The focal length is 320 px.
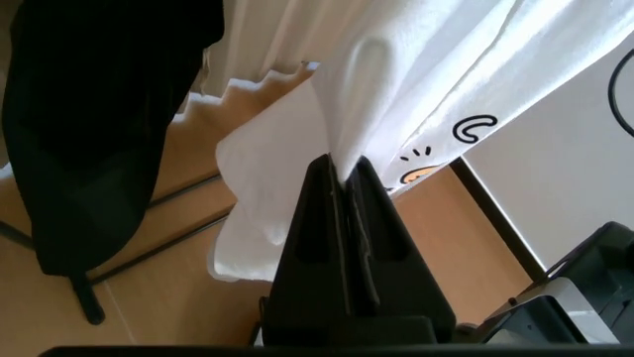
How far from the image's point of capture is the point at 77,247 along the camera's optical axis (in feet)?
1.41

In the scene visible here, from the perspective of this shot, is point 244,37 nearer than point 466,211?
Yes

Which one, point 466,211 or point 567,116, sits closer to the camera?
point 567,116

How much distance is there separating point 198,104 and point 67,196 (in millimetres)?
1178

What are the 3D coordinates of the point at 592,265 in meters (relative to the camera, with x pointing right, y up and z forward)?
(0.429, -0.134, 0.490)

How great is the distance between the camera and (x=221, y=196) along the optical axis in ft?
4.26

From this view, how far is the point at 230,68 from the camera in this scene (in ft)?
4.25

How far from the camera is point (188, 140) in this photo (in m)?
1.34

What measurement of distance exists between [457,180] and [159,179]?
58.10 inches

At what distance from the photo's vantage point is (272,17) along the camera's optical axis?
1.18m

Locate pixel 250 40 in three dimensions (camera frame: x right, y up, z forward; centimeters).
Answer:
(-24.7, 53.1, 123.5)

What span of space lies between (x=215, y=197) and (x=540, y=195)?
1438 mm

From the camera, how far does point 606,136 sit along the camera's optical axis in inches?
46.88

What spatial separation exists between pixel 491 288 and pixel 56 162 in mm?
1754

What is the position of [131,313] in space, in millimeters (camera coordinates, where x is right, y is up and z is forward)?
(-601, -445, 1046)

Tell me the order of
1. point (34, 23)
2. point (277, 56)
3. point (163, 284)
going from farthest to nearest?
point (277, 56) → point (163, 284) → point (34, 23)

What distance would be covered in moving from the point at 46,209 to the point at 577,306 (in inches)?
26.50

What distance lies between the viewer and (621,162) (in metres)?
1.19

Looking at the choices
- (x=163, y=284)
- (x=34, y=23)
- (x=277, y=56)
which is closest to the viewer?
(x=34, y=23)

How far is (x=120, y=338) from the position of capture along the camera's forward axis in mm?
1010

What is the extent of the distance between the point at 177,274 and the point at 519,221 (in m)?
1.58

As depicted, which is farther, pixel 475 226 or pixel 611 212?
pixel 475 226

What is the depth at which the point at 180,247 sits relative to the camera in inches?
46.37
